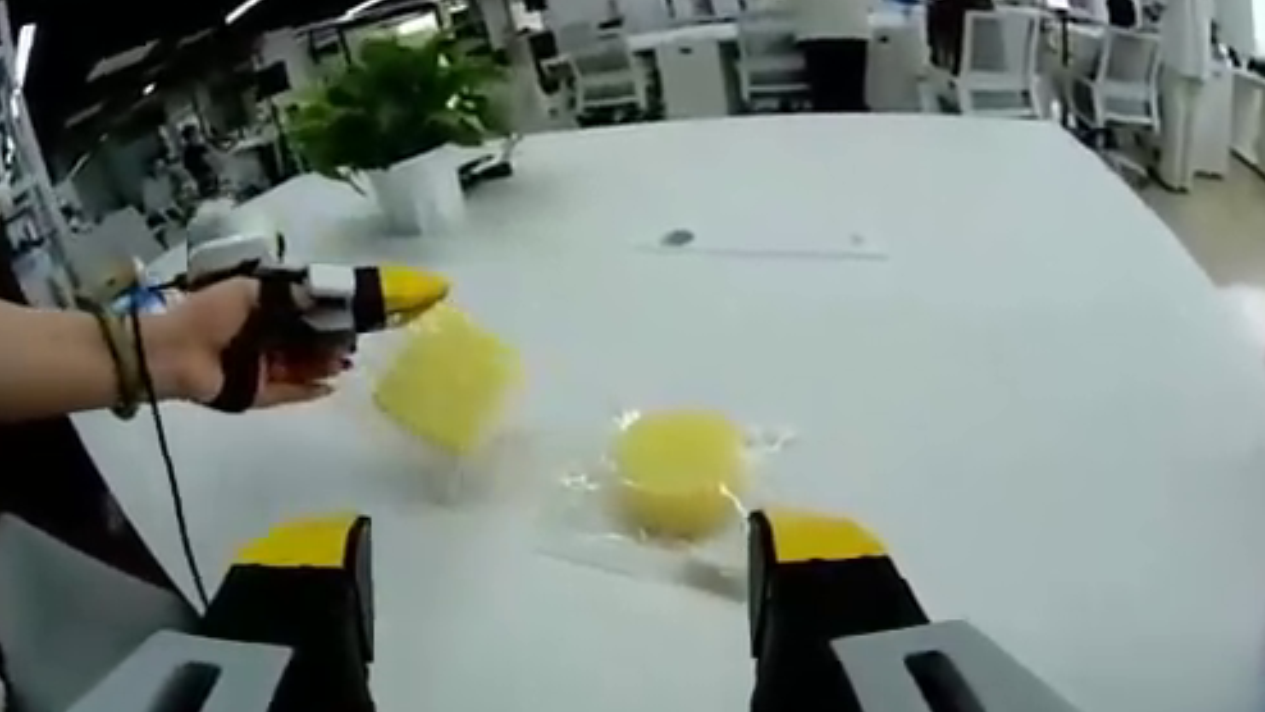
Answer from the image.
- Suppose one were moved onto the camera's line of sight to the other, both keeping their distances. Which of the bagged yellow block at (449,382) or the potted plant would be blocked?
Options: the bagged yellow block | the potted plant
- the potted plant
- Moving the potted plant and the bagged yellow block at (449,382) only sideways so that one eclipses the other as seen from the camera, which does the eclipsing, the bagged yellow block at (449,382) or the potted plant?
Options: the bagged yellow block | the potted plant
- the bagged yellow block
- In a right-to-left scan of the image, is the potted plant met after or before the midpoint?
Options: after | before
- after
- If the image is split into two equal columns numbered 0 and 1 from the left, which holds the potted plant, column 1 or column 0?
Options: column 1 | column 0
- column 0
